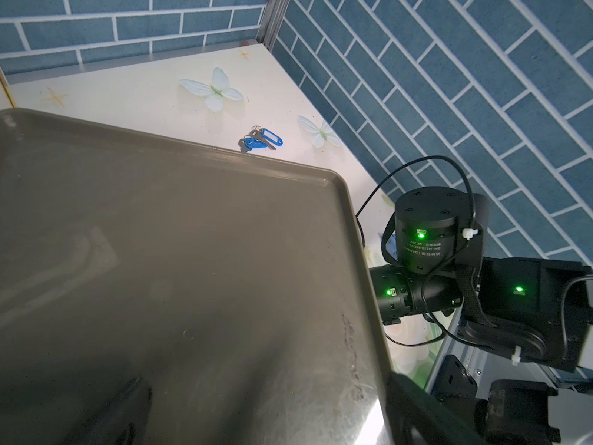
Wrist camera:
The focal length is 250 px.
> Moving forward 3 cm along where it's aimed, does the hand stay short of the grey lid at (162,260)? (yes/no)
Yes.
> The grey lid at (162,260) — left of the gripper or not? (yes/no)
Yes.
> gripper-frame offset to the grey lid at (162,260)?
Left by 5.2 cm / up by 2.4 cm / forward by 4.2 cm.
